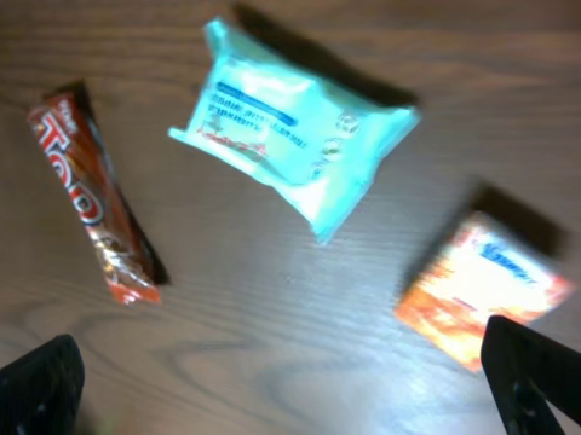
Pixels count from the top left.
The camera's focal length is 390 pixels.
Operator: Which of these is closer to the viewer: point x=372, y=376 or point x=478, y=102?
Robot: point x=478, y=102
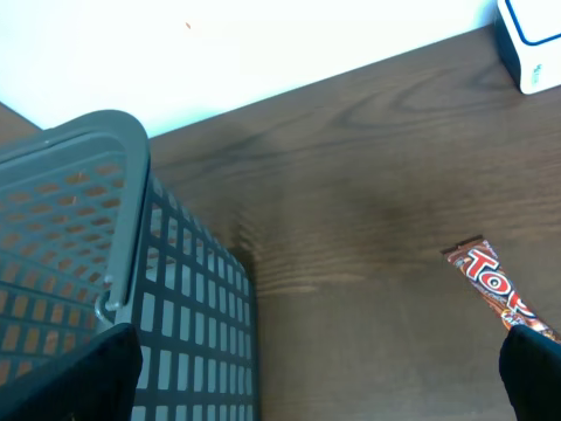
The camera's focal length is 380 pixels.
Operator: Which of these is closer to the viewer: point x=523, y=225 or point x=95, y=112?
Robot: point x=95, y=112
